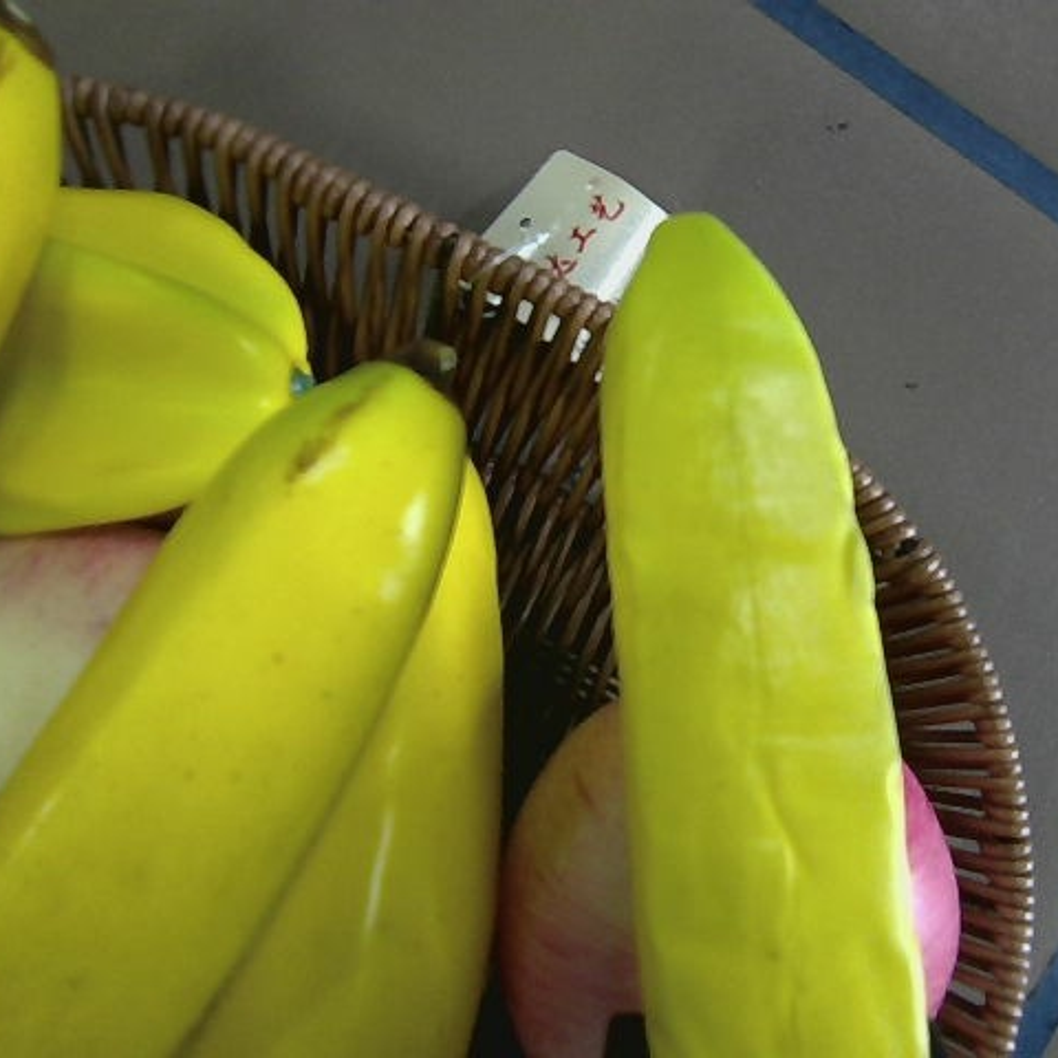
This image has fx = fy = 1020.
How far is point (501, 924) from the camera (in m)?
0.160
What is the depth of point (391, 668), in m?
0.135
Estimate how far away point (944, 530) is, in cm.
24.5
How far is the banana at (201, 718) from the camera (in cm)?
12.3
